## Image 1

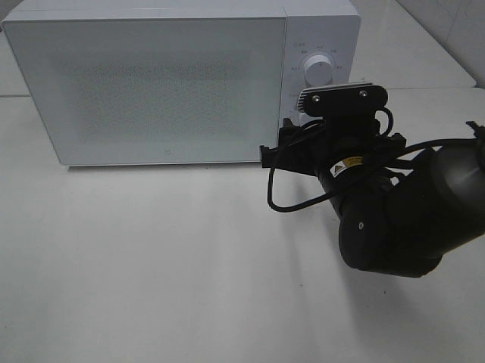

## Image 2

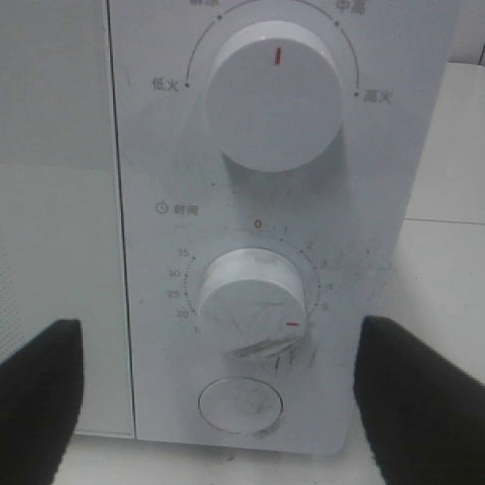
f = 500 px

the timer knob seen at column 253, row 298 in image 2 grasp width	3.6 centimeters
